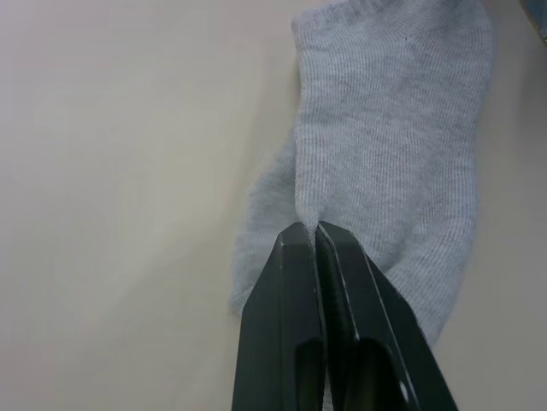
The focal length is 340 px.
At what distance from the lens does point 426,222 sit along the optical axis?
10.9cm

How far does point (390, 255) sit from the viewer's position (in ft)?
0.339

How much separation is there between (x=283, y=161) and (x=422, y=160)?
0.159ft

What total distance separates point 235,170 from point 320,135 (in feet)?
0.126

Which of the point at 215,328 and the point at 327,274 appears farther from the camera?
the point at 215,328

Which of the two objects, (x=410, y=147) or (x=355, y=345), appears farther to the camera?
(x=410, y=147)

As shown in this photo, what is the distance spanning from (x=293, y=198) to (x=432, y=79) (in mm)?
73

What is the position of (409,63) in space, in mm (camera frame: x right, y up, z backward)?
(52, 55, -128)

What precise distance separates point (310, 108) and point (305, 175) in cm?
2.7

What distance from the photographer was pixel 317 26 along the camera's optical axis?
12.9 centimetres

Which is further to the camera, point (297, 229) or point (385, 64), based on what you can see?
point (385, 64)

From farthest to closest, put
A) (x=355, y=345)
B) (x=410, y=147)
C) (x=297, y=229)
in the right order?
1. (x=410, y=147)
2. (x=297, y=229)
3. (x=355, y=345)

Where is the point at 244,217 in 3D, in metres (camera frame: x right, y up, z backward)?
(-0.010, -0.004, -0.118)

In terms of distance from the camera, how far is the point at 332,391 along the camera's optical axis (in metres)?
0.065

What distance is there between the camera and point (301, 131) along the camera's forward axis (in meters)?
0.111

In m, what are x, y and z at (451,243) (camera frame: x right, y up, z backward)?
(0.055, -0.011, -0.103)

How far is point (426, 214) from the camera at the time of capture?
110 millimetres

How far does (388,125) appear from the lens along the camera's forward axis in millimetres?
120

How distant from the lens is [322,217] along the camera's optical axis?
9.5 centimetres

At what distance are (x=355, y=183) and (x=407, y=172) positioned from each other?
0.019 metres

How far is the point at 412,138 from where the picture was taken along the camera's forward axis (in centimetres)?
11.9

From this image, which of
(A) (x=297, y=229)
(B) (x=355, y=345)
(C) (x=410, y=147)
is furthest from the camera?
(C) (x=410, y=147)
